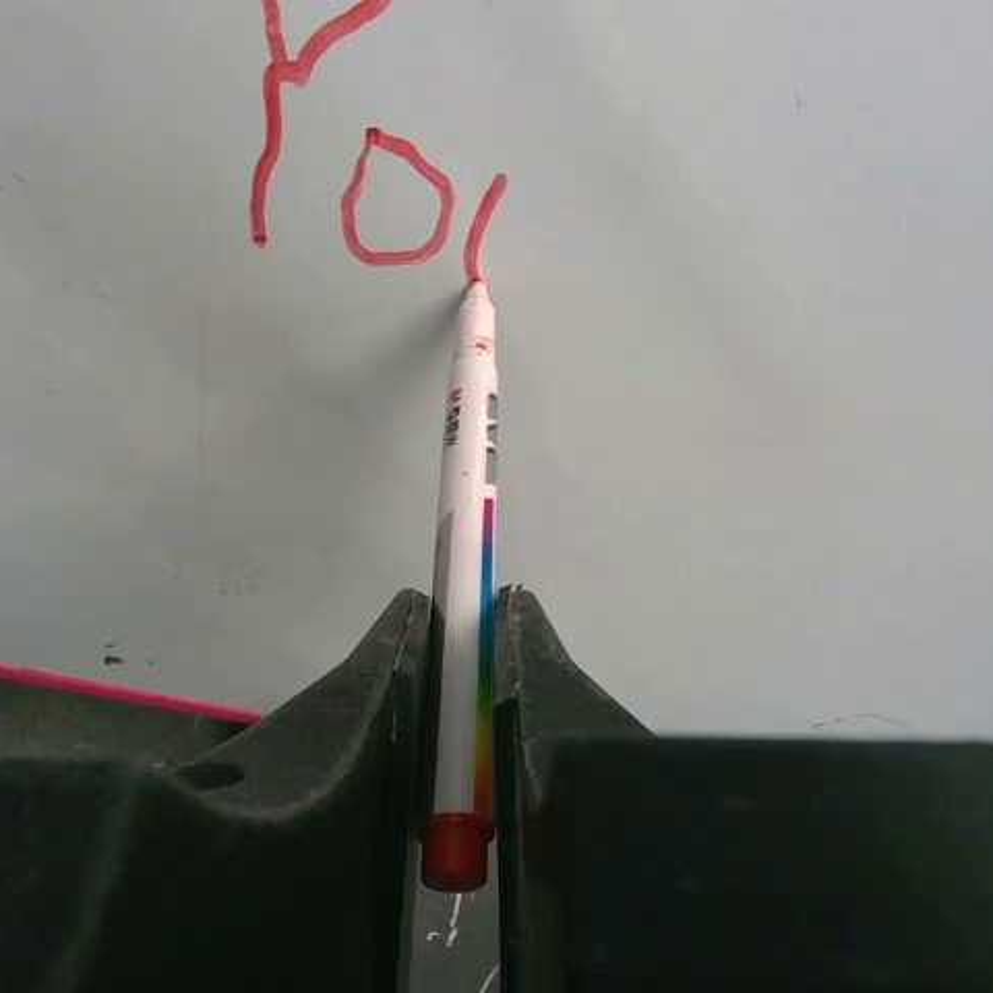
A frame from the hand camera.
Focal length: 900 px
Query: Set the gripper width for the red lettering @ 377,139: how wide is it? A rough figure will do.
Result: Roughly 22 millimetres.
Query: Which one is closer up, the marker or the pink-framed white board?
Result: Going with the marker.
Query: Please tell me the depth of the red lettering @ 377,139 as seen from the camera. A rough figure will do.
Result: Approximately 178 millimetres.
